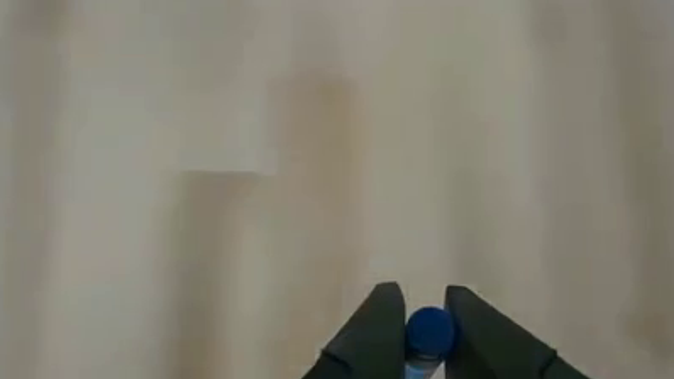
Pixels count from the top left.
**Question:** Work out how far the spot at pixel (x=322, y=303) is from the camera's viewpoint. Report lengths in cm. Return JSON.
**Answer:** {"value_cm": 24.6}

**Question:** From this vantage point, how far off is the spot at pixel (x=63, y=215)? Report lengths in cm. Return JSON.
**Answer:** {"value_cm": 24.1}

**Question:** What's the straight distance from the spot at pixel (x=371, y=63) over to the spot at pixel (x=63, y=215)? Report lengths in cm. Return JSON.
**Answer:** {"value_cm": 15.7}

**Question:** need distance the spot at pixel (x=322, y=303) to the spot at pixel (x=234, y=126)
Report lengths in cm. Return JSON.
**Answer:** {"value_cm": 9.1}

